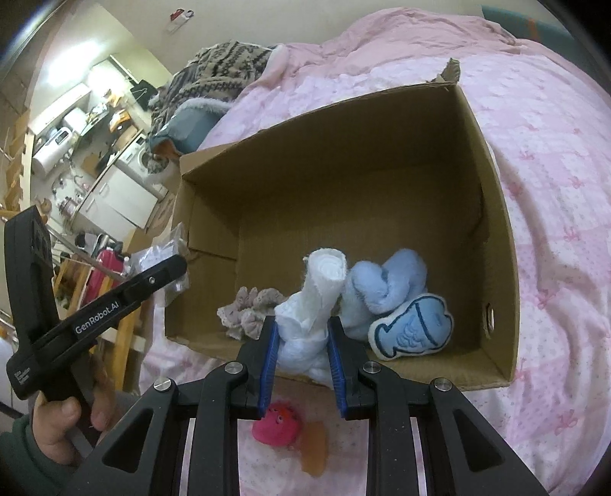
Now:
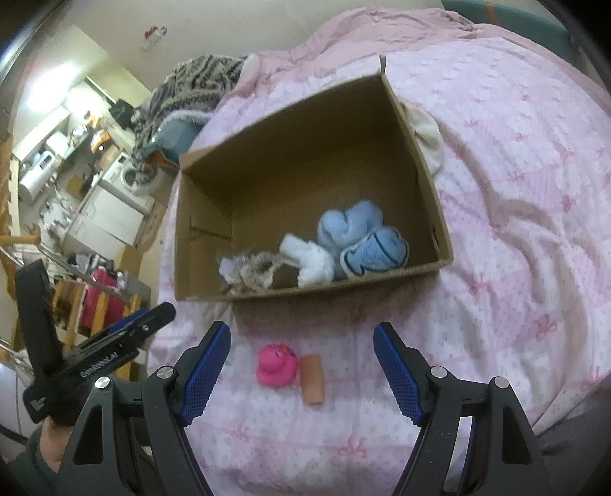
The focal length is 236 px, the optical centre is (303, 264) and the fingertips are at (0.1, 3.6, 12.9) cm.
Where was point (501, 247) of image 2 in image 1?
[545, 321]
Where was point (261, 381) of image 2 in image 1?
[258, 439]
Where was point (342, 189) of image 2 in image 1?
[377, 225]
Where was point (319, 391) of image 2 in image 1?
[320, 462]
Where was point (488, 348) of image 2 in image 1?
[508, 440]
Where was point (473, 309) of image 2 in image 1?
[505, 401]
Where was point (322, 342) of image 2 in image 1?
[329, 410]
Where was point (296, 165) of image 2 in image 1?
[323, 183]
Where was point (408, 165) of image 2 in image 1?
[467, 206]
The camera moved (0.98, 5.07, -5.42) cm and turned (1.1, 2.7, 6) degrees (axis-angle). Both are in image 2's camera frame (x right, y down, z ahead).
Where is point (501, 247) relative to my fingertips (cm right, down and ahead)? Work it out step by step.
Same point in image 1: (545, 321)
Lens distortion: too large to triangulate
Depth ≈ 18.3 cm
Right of the camera ≈ 20.9 cm
Down from the camera ≈ -1.9 cm
Offset = (right, down, depth) − fingertips = (20.9, -1.9, 18.3) − (0.1, 3.6, 12.9) = (20.8, -5.5, 5.4) cm
Is that point where the fingertips would close? no
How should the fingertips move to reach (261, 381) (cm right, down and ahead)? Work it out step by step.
Same point in image 1: (258, 439)
Lens distortion: too large to triangulate
Depth ≈ 22.5 cm
Right of the camera ≈ -4.4 cm
Down from the camera ≈ 12.3 cm
Offset = (right, down, depth) − fingertips = (-4.4, 12.3, 22.5) − (0.1, 3.6, 12.9) = (-4.5, 8.7, 9.6) cm
Is that point where the fingertips would close? no
